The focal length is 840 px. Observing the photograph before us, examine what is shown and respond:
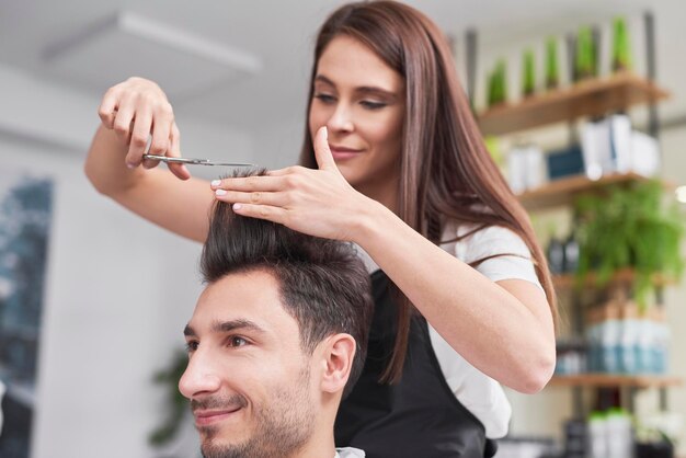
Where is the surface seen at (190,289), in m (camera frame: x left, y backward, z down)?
(1.19, -6.57, 0.47)

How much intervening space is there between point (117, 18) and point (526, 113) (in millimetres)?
2274

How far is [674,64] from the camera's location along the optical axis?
16.5ft

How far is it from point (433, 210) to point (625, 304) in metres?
2.90

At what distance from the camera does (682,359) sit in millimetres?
5352

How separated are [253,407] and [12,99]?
181 inches

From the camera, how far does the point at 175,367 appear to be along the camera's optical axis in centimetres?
625

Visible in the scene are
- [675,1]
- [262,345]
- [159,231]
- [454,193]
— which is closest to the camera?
[262,345]

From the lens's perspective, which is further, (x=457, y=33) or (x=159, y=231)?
(x=159, y=231)

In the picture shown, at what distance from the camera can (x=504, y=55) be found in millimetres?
5086

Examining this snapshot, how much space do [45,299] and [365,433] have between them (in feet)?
14.9

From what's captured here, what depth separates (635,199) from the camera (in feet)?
13.6

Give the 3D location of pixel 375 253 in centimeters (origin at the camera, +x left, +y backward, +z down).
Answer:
(-4, -112, 3)

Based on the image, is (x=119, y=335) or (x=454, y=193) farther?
(x=119, y=335)

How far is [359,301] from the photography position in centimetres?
150

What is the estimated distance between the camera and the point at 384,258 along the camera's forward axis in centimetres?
112

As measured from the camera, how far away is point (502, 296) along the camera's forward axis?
1181mm

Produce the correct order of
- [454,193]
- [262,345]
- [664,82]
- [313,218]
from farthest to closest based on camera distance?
[664,82] > [454,193] > [262,345] > [313,218]

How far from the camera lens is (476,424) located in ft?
5.16

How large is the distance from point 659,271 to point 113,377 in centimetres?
381

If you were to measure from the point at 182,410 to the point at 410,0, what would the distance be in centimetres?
348

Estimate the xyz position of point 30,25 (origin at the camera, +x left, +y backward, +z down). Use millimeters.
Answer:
(1715, -4609, -1114)

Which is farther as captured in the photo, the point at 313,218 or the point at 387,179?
the point at 387,179
